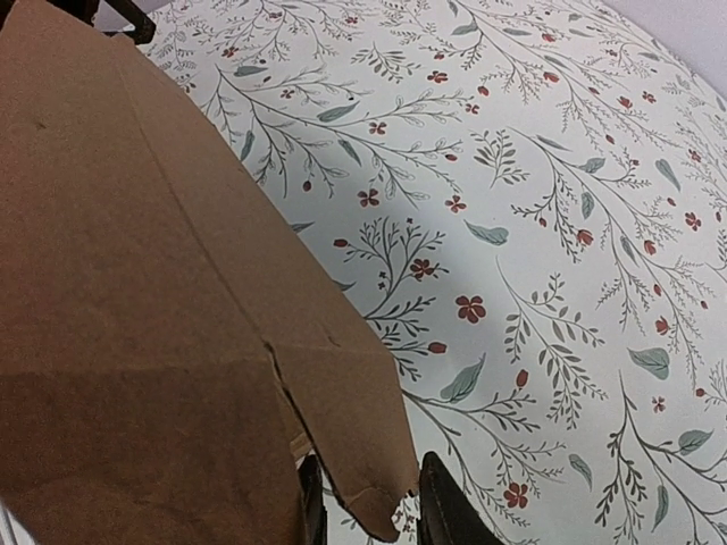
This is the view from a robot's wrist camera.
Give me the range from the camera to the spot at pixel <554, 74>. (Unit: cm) around 28.9 centimetres
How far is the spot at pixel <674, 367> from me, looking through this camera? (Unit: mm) around 181 millimetres
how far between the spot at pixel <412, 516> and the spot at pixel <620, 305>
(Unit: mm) around 170 millimetres
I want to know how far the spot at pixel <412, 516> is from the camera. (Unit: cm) around 16.4 centimetres
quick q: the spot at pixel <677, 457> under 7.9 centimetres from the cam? no
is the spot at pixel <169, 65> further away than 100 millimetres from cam yes
